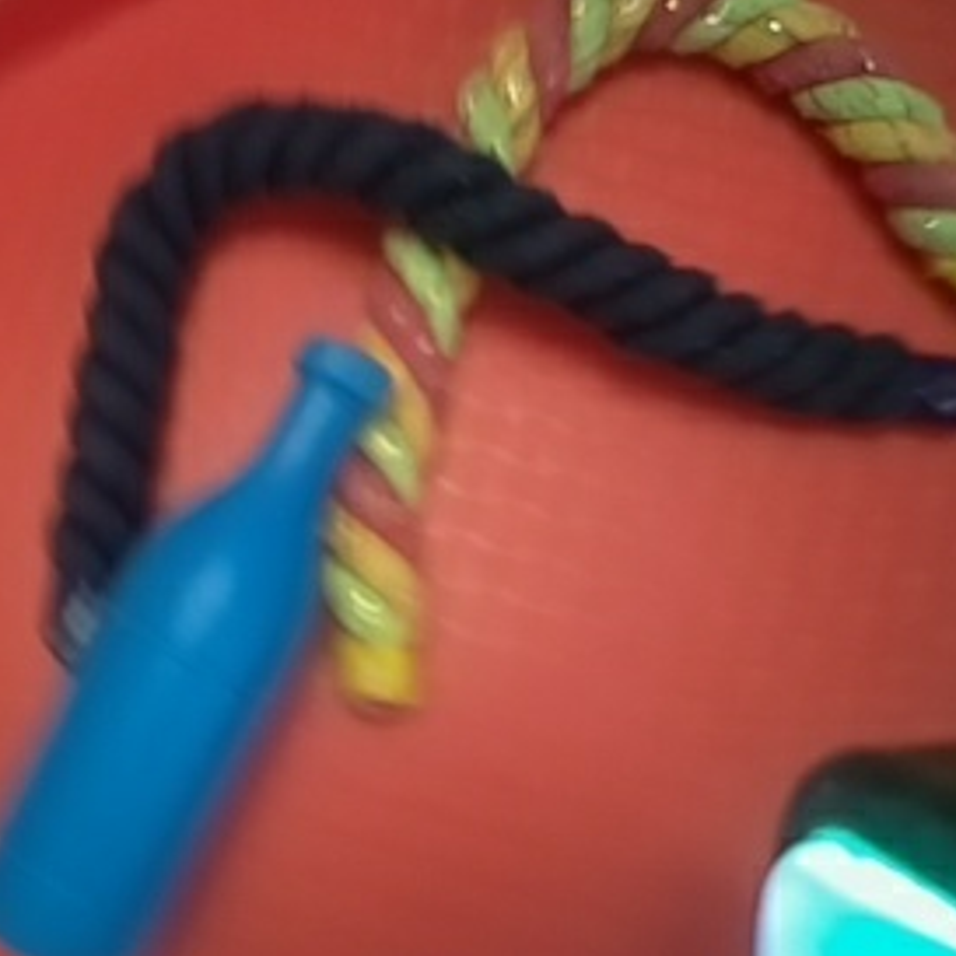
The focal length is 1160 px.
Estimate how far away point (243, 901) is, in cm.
19.8
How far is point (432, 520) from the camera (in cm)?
20.6
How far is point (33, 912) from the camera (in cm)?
16.9
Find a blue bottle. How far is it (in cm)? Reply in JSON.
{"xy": [211, 614], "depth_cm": 17.6}
